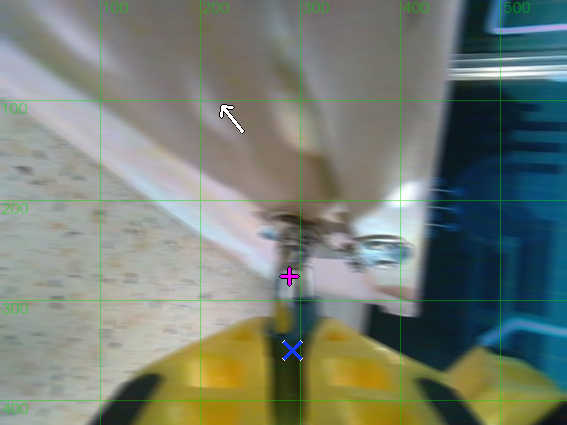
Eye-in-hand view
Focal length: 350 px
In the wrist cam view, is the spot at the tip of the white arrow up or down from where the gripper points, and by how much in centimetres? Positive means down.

-6.3

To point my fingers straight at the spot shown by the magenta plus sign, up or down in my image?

up

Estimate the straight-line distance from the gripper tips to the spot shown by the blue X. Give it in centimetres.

1.8

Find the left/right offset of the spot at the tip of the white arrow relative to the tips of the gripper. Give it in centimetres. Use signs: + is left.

1.1

